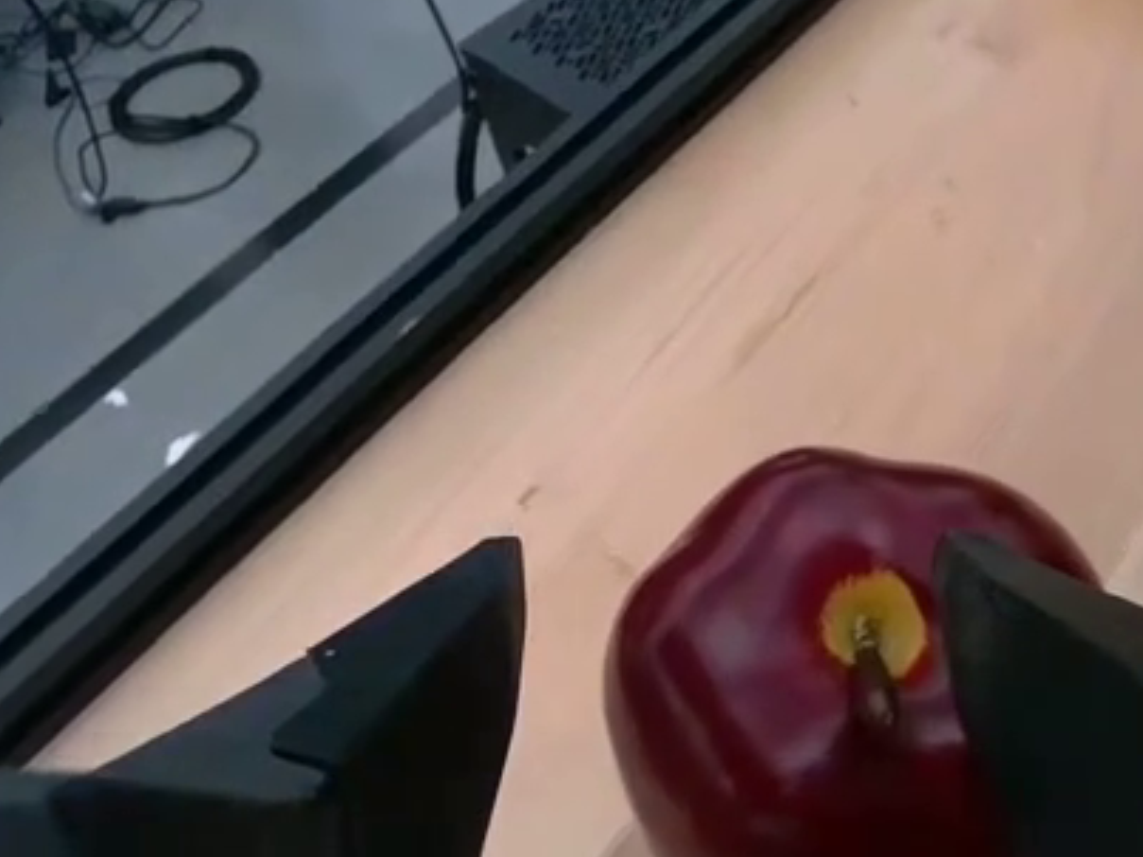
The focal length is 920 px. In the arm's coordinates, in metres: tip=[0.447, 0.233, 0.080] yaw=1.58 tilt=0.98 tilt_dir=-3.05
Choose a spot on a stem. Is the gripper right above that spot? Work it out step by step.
Stem: pixel (872, 659)
Where the gripper would land: (731, 612)
Gap right in the image ≈ 0.016 m
Gap up in the image ≈ -0.008 m
Image right, in the arm's axes = (cos(yaw), sin(yaw)) = (cos(1.58), sin(1.58)) = (-0.009, 1.000)
Image up, in the arm's axes = (-sin(yaw), cos(yaw)) = (-1.000, -0.009)
Move = gap right × image right + gap up × image up = 0.016 × (-0.009, 1.000) + (-0.008) × (-1.000, -0.009) = (0.008, 0.016) m
Goal = tip + move = (0.447, 0.233) + (0.008, 0.016) = (0.455, 0.249) m
Distance to move = √(0.008² + 0.016²) = 0.018 m
Lined up (within 0.02 m)? 0.018 < 0.02, so yes
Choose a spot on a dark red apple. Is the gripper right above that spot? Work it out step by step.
Dark red apple: pixel (781, 725)
Where the gripper would land: (731, 612)
Gap right in the image ≈ 0.005 m
Gap up in the image ≈ -0.014 m
Image right, in the arm's axes = (cos(yaw), sin(yaw)) = (cos(1.58), sin(1.58)) = (-0.009, 1.000)
Image up, in the arm's axes = (-sin(yaw), cos(yaw)) = (-1.000, -0.009)
Move = gap right × image right + gap up × image up = 0.005 × (-0.009, 1.000) + (-0.014) × (-1.000, -0.009) = (0.014, 0.005) m
Goal = tip + move = (0.447, 0.233) + (0.014, 0.005) = (0.461, 0.238) m
Distance to move = √(0.014² + 0.005²) = 0.015 m
Lined up (within 0.02 m)? 0.015 < 0.02, so yes
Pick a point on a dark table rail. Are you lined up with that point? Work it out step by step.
Dark table rail: pixel (299, 427)
Where the gripper would land: (731, 612)
Gap right in the image ≈ -0.098 m
Gap up in the image ≈ 0.078 m
Image right, in the arm's axes = (cos(yaw), sin(yaw)) = (cos(1.58), sin(1.58)) = (-0.009, 1.000)
Image up, in the arm's axes = (-sin(yaw), cos(yaw)) = (-1.000, -0.009)
Move = gap right × image right + gap up × image up = -0.098 × (-0.009, 1.000) + 0.078 × (-1.000, -0.009) = (-0.077, -0.099) m
Goal = tip + move = (0.447, 0.233) + (-0.077, -0.099) = (0.370, 0.134) m
Distance to move = √((-0.077)² + (-0.099)²) = 0.125 m
Lined up (within 0.02 m)? 0.125 ≥ 0.02, so no
